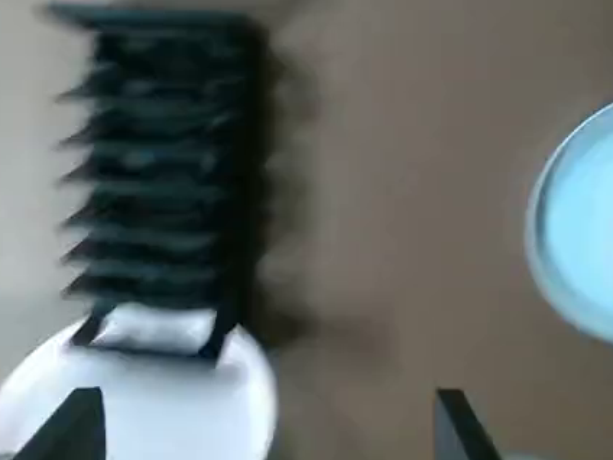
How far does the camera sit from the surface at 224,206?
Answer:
0.383 metres
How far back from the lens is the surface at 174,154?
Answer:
0.369 metres
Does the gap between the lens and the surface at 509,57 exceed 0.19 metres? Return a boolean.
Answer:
true
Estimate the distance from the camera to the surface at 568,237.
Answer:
0.413 metres
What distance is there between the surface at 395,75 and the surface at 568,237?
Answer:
0.175 metres
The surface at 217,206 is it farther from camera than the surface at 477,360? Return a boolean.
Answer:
false
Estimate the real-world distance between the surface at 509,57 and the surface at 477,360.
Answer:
0.233 metres
